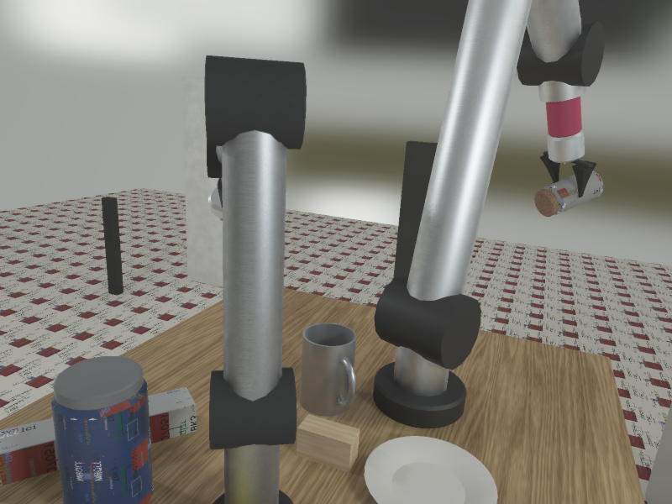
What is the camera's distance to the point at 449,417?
67.3 centimetres

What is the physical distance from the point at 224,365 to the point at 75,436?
6.47 inches

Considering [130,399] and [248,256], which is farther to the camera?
[130,399]

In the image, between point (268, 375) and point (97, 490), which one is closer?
point (268, 375)

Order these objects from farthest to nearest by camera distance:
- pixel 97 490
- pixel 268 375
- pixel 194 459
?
pixel 194 459
pixel 97 490
pixel 268 375

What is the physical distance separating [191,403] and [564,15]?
78.1 cm

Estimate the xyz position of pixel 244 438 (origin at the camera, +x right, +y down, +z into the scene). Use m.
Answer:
(-0.076, 0.157, 0.411)

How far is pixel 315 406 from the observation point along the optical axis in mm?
685

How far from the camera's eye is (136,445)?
481 millimetres

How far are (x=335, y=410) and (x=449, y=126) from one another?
0.41m

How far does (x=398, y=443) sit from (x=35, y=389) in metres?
1.87

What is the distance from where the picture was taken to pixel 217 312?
3.295 feet

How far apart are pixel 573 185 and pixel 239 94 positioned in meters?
0.81

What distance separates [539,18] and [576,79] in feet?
0.45

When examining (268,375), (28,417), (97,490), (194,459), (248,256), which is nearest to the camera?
(248,256)

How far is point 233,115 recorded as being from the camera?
0.35 m

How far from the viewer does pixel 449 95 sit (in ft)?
2.12

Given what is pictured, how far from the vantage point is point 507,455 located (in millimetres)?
628

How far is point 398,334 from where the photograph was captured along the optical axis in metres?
0.67

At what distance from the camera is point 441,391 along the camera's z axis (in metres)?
0.69

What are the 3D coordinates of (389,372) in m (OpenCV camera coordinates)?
(0.081, 0.183, 0.743)

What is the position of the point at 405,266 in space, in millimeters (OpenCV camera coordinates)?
(296, 63, 2095)

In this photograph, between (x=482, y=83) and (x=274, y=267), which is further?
(x=482, y=83)
